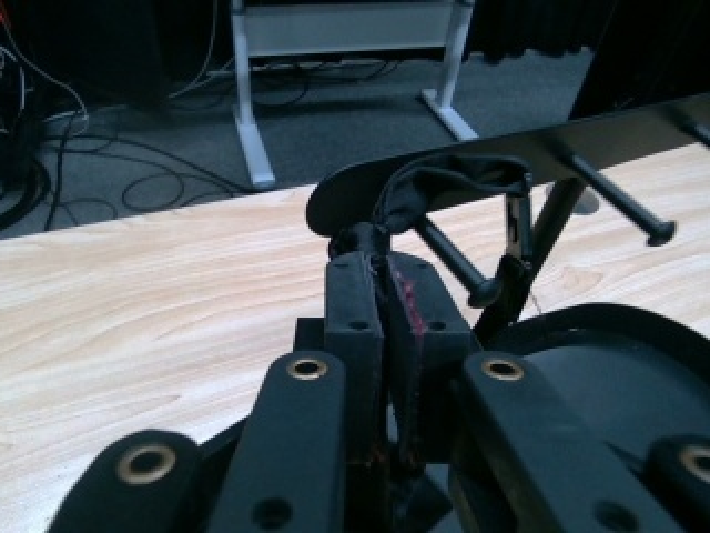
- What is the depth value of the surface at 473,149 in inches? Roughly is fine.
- 5 in
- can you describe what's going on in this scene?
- a black gripper is holding a piece of dark fabric next to a black rack with pegs, which stands on a light wood-grain table. behind the table there's a grey carpeted floor with loose cables and the light-colored legs of another piece of furniture.
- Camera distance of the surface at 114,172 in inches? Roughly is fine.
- 57 in
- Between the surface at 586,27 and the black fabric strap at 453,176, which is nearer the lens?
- the black fabric strap at 453,176
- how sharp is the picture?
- a bit soft and grainy
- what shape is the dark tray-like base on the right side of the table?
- round, with a raised rim
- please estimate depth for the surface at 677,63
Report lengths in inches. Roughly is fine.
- 49 in
